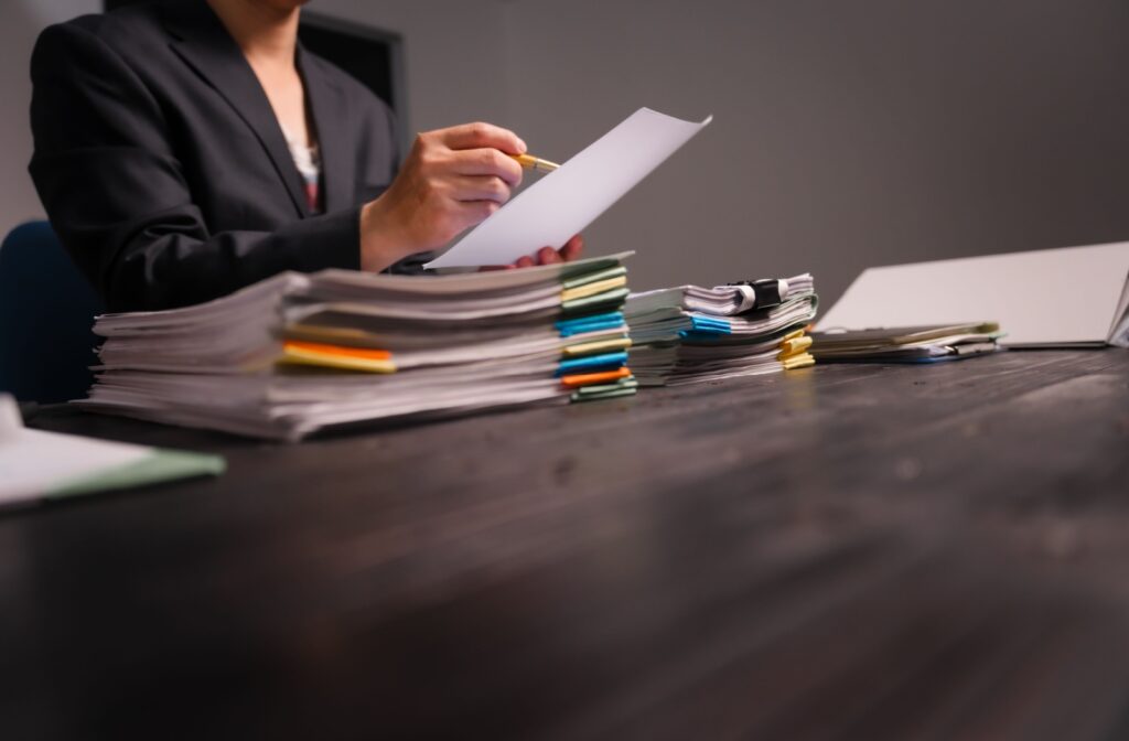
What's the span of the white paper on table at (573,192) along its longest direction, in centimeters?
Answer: 28.4 cm.
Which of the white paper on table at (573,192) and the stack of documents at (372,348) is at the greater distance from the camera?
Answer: The white paper on table.
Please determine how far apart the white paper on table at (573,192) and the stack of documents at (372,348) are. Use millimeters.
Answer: 293 mm.
